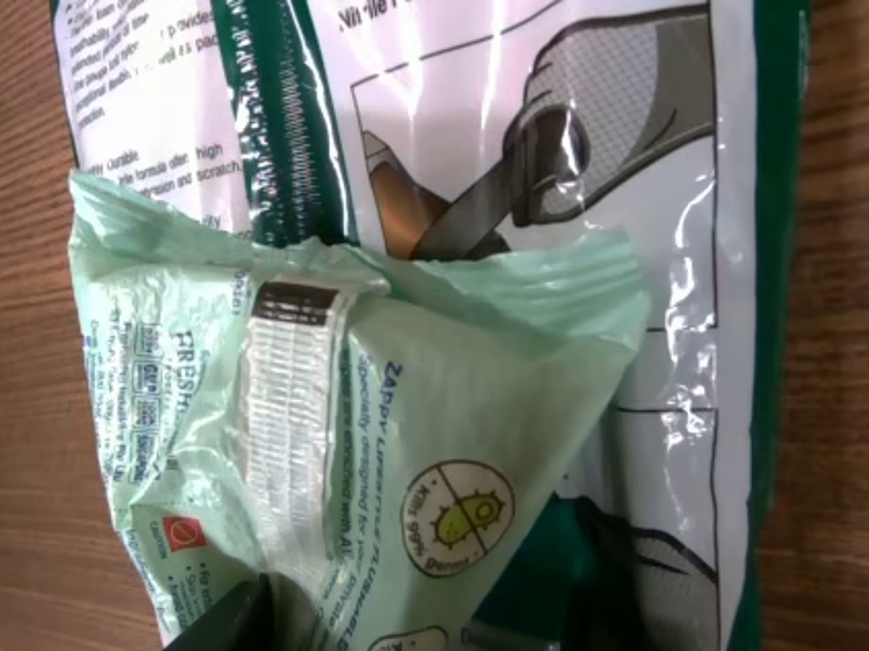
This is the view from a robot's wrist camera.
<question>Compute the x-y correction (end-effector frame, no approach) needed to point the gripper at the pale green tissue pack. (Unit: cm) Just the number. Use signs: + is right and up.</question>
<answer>(-1, 4)</answer>
